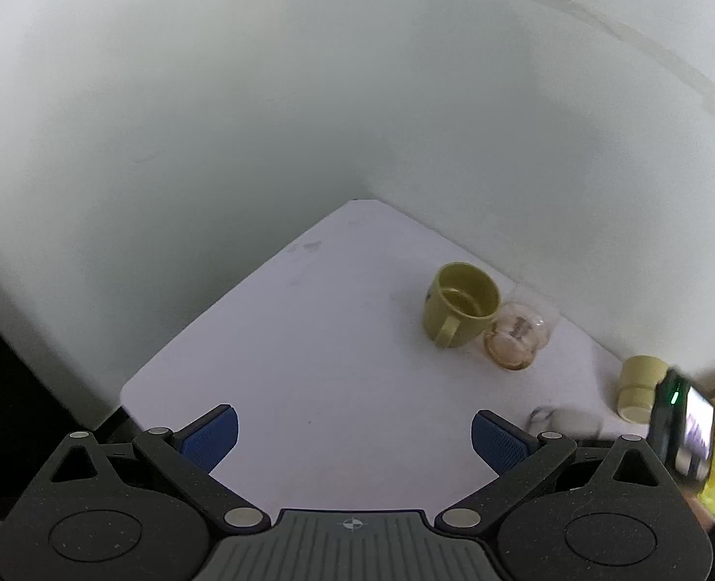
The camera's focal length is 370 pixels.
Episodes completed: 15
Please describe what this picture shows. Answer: The picture shows a pale table against a light wall, with a mug, a clear glass and other items towards the right, and the dark jaws of a gripper with blue pads in the foreground.
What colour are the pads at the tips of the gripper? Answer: Dark blue
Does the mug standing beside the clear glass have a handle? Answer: Yes, it does.
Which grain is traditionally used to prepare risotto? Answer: Rice
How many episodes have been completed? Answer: 15 episodes
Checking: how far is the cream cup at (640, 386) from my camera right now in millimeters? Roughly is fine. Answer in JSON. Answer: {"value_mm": 359}
